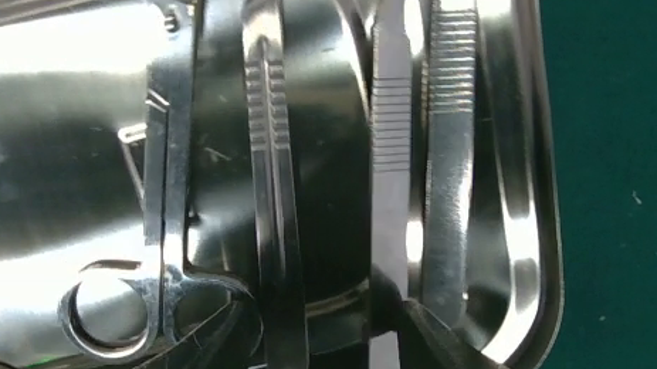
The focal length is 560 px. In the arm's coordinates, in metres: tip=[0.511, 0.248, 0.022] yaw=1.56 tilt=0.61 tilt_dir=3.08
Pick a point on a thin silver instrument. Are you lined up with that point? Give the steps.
Thin silver instrument: pixel (283, 303)
Spot straight below the gripper: (322, 311)
Offset right in the picture ≈ -0.010 m
Offset up in the picture ≈ 0.004 m
Picture right, in the arm's axes = (cos(yaw), sin(yaw)) = (cos(1.56), sin(1.56)) = (0.011, 1.000)
Picture up, in the arm's axes = (-sin(yaw), cos(yaw)) = (-1.000, 0.011)
Move = offset right × picture right + offset up × picture up = -0.010 × (0.011, 1.000) + 0.004 × (-1.000, 0.011) = (-0.004, -0.010) m
Goal = tip + move = (0.511, 0.248) + (-0.004, -0.010) = (0.507, 0.238) m
Length of the move = √((-0.004)² + (-0.010)²) = 0.011 m
Lined up (within 0.02 m)? 0.011 < 0.02, so yes
